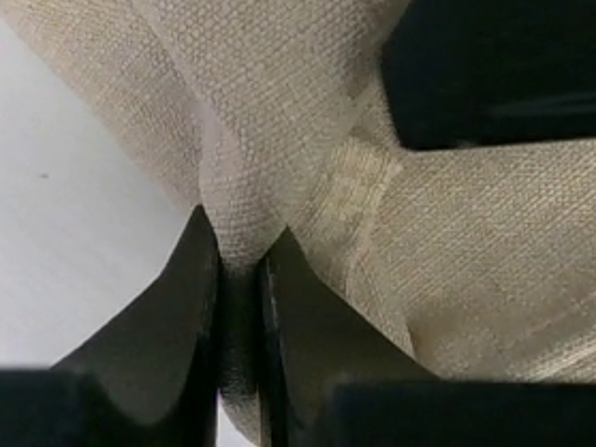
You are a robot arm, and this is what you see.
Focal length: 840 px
At what distance from the camera does the cloth near (238, 257) appear? Tell me briefly.
Answer:
Looks like 12.6 centimeters.
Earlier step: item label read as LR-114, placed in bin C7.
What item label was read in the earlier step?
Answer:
LR-114
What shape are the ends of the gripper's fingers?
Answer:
They taper to points.
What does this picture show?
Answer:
A close-up of beige woven fabric bunched up between two dark gripper fingers, with a pale surface on the left and a black object at the upper right.
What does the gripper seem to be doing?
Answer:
It seems to be pinching a fold of the fabric, perhaps to lift or move it.
